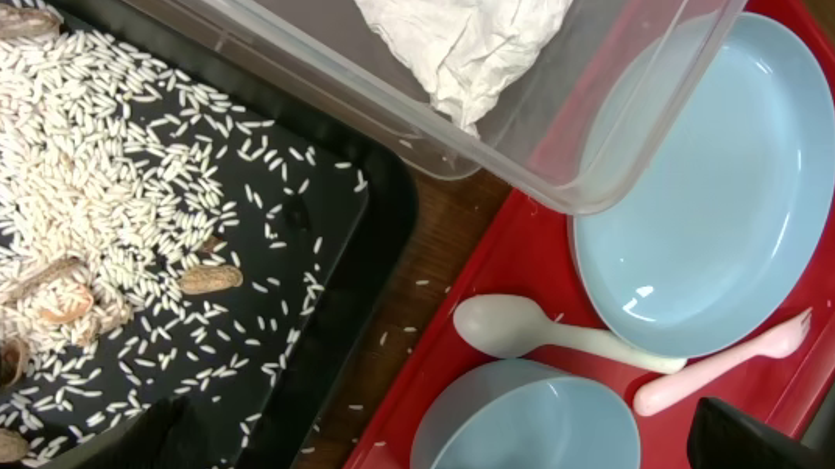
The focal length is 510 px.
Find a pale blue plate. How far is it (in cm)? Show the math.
Location: (694, 253)
Edges: (619, 333), (824, 80)
Apparent size = √((824 − 619)² + (333 − 80)²) = 326 px
Actual size ≈ 18.2 cm
Distance from the camera = focal length × actual size ÷ apparent size = 510 × 18.2 ÷ 326 = 28.5 cm
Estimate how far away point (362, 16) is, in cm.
20.2
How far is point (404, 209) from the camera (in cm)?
22.4
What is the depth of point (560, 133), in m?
0.238
